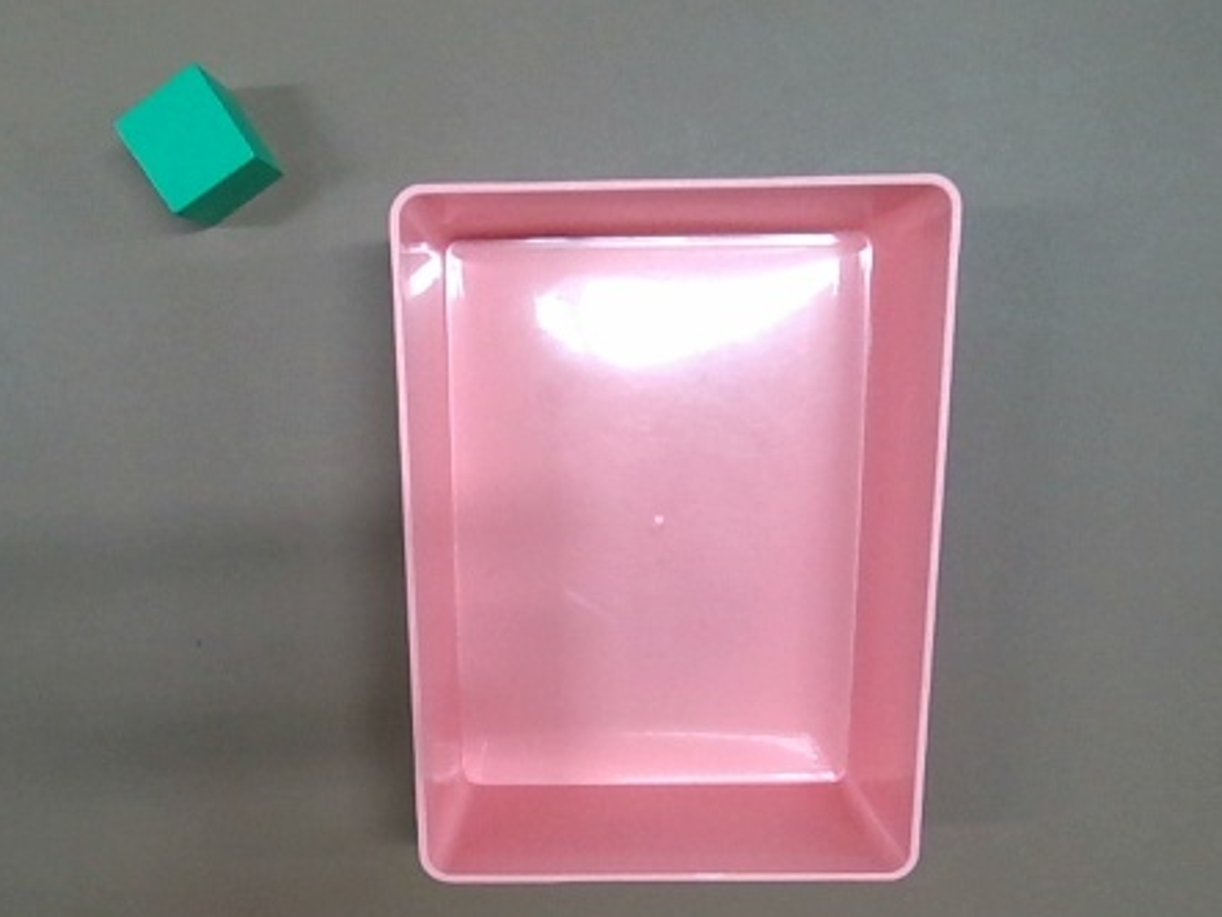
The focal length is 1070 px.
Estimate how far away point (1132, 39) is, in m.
0.513
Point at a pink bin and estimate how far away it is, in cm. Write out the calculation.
Position in the image: (912, 505)
Edge pixels: (406, 533), (940, 527)
Size in pixels = √((940 − 406)² + (533 − 527)²) = 534 px
Real size ≈ 24.4 cm
Depth = focal length × real size / size in pixels = 1070 × 24.4 / 534 = 48.9 cm
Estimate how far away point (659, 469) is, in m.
0.570
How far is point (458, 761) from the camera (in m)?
0.596
